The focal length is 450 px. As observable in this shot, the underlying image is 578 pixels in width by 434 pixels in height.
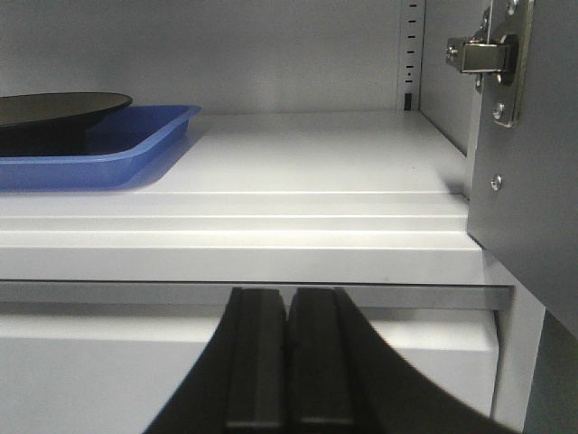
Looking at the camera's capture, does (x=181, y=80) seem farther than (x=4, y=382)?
Yes

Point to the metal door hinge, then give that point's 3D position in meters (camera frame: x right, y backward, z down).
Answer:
(483, 56), at (0.096, -0.222, -0.072)

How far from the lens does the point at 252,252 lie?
0.272 metres

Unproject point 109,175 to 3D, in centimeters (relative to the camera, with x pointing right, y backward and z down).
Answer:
(-14.2, -35.7, -2.1)

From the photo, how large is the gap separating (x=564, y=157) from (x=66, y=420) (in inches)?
14.49

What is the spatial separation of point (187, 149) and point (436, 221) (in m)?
0.299

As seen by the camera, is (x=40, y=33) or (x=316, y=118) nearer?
(x=316, y=118)

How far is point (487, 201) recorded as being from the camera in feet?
0.811

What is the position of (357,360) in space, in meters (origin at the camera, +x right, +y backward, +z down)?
(0.012, -0.080, 0.028)

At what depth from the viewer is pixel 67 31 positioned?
2.217 feet

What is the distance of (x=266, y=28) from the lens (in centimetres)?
64.7

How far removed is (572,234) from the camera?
0.172 metres

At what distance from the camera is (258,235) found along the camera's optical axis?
284mm

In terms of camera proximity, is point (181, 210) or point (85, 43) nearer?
point (181, 210)

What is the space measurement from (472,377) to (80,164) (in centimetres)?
31.5

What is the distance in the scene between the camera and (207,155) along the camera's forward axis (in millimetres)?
465

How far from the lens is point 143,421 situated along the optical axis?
33.4cm

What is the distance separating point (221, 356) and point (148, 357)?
258 mm
